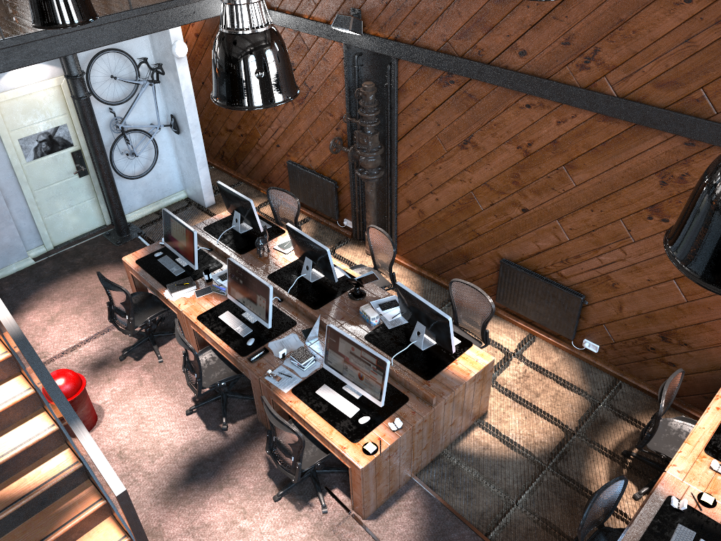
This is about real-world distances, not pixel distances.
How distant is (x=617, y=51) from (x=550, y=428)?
137 inches

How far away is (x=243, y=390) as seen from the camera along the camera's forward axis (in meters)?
6.61

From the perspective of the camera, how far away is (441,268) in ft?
25.9

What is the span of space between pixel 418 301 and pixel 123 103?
17.2ft

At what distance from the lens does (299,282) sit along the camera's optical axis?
687cm

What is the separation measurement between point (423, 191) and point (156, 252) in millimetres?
3261

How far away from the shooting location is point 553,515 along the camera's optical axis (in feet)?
17.6

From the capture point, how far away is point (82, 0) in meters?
4.28

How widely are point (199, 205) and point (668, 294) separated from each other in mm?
6796

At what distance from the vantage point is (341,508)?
5.45 metres

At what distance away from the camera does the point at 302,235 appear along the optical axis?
21.8ft

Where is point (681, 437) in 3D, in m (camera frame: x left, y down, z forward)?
(-2.79, 1.44, 5.41)

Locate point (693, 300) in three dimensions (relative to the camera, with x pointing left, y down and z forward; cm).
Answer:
(-301, 27, 565)

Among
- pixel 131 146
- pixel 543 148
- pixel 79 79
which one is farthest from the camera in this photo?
pixel 131 146

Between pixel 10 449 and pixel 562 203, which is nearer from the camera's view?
pixel 10 449

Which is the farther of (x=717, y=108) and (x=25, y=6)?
(x=25, y=6)

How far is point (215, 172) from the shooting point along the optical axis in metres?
10.6

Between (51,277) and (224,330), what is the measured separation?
11.4ft

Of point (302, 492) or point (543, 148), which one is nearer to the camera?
point (302, 492)

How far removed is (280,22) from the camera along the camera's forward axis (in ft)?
25.8

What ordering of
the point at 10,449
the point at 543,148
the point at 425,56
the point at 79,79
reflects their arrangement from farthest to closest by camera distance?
the point at 79,79 > the point at 425,56 > the point at 543,148 > the point at 10,449

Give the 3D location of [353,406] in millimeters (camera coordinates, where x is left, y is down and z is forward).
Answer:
(64, 1179, 5403)

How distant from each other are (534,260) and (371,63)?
3.00 m
